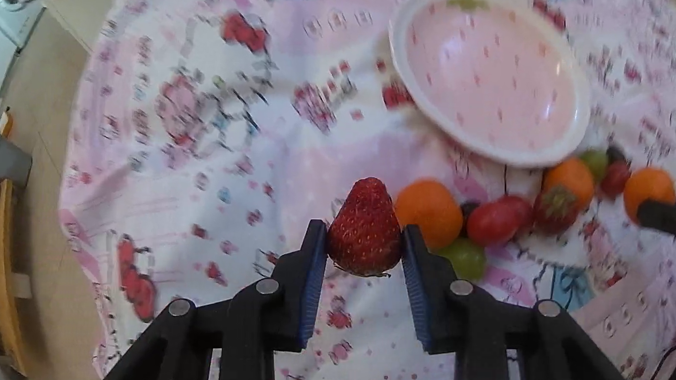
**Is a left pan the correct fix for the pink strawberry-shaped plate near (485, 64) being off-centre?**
no

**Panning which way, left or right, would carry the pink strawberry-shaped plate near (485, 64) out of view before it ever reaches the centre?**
left

